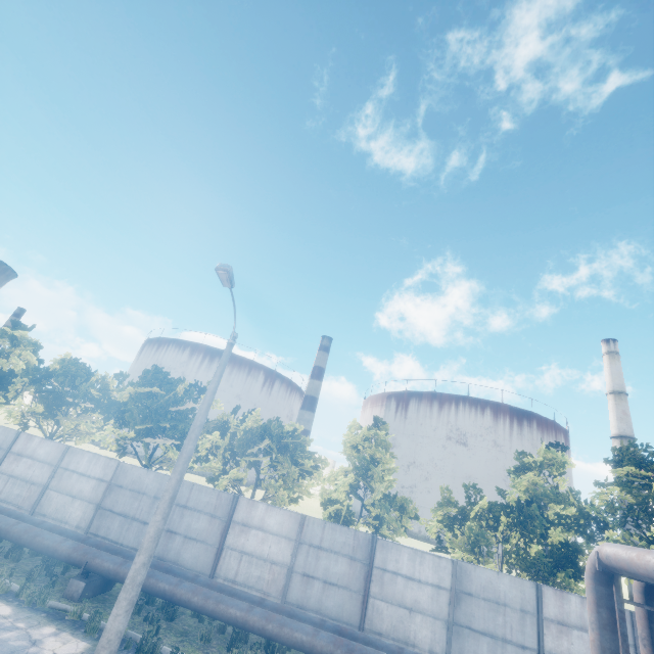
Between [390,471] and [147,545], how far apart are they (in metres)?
10.3

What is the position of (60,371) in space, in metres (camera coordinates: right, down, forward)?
(-17.74, 2.96, 21.80)

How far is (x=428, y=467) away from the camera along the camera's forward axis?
231ft

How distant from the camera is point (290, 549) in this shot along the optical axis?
41.7 ft

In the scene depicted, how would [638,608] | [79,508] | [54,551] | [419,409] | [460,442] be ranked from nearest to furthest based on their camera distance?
[638,608], [54,551], [79,508], [460,442], [419,409]

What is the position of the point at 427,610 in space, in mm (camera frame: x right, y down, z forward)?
(3511, 9891, 11406)

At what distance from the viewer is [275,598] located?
12062mm

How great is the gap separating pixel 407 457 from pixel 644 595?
7130 centimetres

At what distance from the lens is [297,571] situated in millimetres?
12367

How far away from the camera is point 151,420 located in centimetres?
1750

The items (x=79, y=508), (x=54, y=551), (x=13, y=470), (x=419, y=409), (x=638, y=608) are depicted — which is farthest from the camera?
(x=419, y=409)

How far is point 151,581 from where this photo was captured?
33.1 ft

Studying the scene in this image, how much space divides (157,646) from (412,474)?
7125cm

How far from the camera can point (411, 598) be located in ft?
38.0

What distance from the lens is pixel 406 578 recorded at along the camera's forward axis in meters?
11.8

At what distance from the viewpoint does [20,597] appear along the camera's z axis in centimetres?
950

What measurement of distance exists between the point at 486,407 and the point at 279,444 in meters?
68.2

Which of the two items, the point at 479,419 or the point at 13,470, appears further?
the point at 479,419

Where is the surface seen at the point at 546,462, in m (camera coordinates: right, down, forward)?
(13.34, 8.24, 19.91)

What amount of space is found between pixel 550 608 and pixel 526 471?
10.0 meters

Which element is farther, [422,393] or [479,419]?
[422,393]

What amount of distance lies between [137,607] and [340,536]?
6986 mm

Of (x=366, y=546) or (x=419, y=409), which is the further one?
(x=419, y=409)
